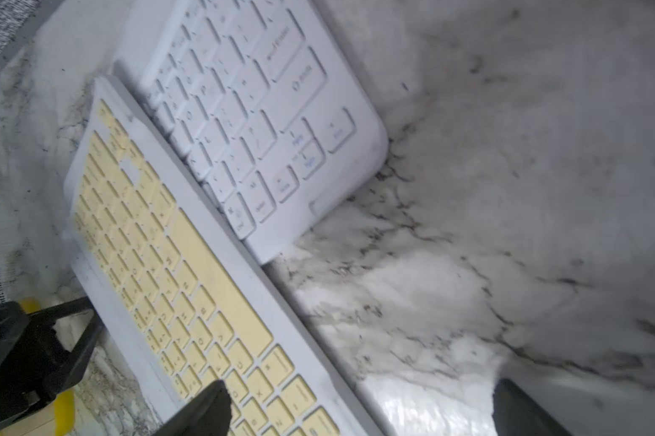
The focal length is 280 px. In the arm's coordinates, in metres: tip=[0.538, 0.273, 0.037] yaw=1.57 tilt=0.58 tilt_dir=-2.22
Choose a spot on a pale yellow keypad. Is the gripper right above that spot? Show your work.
Pale yellow keypad: pixel (208, 337)
Where the gripper would land: (391, 368)
Gap right in the image ≈ -0.110 m
Gap up in the image ≈ -0.009 m, after correcting for the viewing angle (in raw pixels, the point is above the landing spot)
Image right, in the arm's axes = (cos(yaw), sin(yaw)) = (cos(1.57), sin(1.57)) = (0.001, 1.000)
Image up, in the arm's axes = (-sin(yaw), cos(yaw)) = (-1.000, 0.001)
Move = gap right × image right + gap up × image up = -0.110 × (0.001, 1.000) + (-0.009) × (-1.000, 0.001) = (0.009, -0.110) m
Goal = tip + move = (0.538, 0.273) + (0.009, -0.110) = (0.547, 0.163) m
Length of the move = √(0.009² + (-0.110)²) = 0.110 m
Lined up (within 0.02 m)? 0.110 ≥ 0.02, so no
